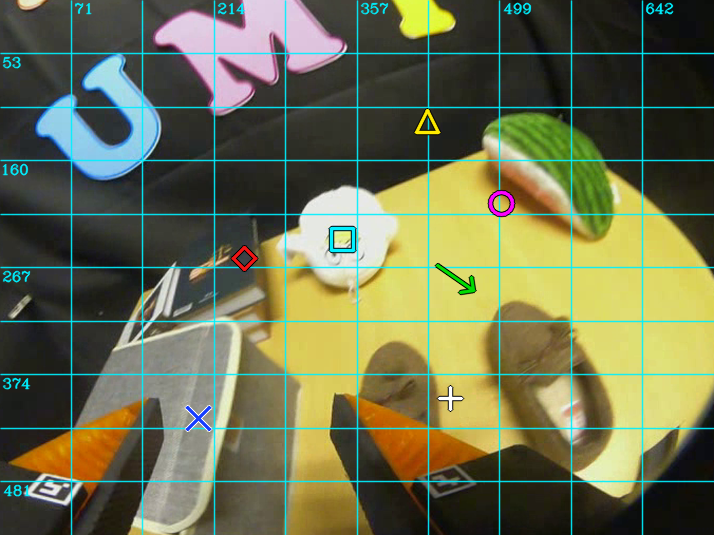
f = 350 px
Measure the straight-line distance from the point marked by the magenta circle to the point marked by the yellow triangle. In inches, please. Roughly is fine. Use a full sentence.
A string stretched from the point marked by the magenta circle to the point marked by the yellow triangle would measure 14 inches.
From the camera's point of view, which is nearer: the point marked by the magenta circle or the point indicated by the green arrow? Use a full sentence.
Of the point indicated by the green arrow and the point marked by the magenta circle, the one nearer the lens is the point indicated by the green arrow.
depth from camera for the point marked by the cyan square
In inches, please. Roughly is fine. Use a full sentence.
The distance from the camera to the point marked by the cyan square is 21 inches.
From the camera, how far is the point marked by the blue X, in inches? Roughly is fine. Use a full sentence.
The point marked by the blue X sits 10 inches from the camera.
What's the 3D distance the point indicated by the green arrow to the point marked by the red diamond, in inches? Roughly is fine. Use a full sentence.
A straight line from the point indicated by the green arrow to the point marked by the red diamond would be 14 inches long.
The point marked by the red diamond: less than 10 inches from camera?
Nope
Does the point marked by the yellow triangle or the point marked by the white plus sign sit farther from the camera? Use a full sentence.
In terms of distance to the camera, between the point marked by the yellow triangle and the point marked by the white plus sign the larger belongs to the point marked by the yellow triangle.
